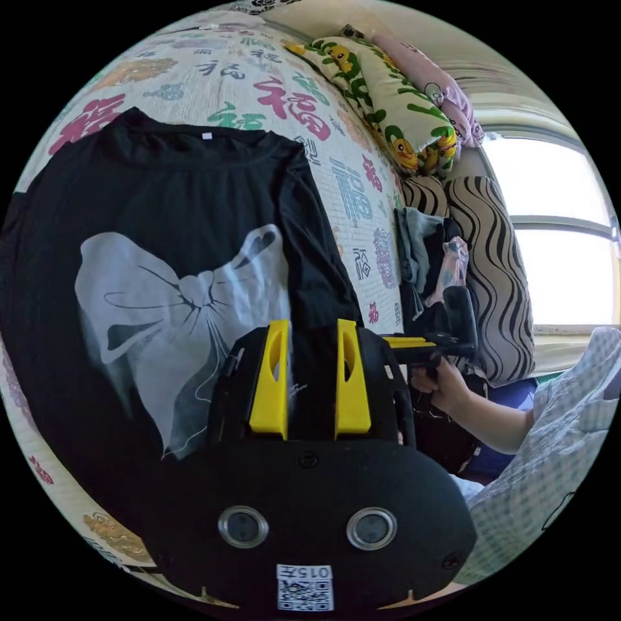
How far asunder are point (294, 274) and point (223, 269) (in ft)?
0.258

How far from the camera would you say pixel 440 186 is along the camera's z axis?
55.1cm

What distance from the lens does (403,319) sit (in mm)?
503

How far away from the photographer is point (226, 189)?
14.2 centimetres

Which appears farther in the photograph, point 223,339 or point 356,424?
point 223,339

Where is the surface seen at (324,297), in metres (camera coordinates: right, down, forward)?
(0.012, -0.023, 0.223)

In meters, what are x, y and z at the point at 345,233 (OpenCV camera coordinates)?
(0.053, -0.139, 0.288)

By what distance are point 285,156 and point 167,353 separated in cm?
26.5

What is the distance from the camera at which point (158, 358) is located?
4.39 inches

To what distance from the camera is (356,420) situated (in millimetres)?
62

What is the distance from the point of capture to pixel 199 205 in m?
0.128

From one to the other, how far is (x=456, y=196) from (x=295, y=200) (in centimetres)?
80.1

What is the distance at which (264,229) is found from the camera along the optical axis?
0.577 feet

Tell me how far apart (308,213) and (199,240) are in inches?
5.36

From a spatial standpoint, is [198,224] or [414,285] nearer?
[198,224]

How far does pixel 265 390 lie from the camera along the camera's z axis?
0.073 metres

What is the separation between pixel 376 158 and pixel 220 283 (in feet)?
2.191

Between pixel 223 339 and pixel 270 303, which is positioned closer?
pixel 223 339

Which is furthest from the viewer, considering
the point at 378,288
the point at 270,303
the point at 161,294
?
the point at 378,288

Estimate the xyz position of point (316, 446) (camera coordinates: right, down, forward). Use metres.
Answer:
(0.001, 0.042, 0.049)

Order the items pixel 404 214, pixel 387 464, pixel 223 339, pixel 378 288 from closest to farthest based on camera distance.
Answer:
pixel 387 464 < pixel 223 339 < pixel 378 288 < pixel 404 214

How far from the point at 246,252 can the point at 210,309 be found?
0.065 meters

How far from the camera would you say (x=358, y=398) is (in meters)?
0.070
